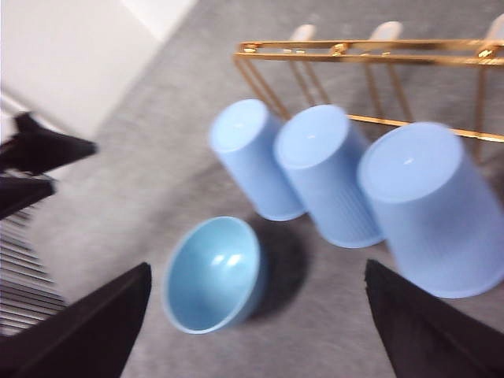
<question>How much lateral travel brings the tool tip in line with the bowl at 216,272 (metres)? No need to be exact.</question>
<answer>0.05 metres to the left</answer>
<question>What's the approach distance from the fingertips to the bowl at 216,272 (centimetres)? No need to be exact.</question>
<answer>24 centimetres</answer>
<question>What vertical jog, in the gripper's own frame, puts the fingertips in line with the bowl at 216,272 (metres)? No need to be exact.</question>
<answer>0.17 metres down</answer>
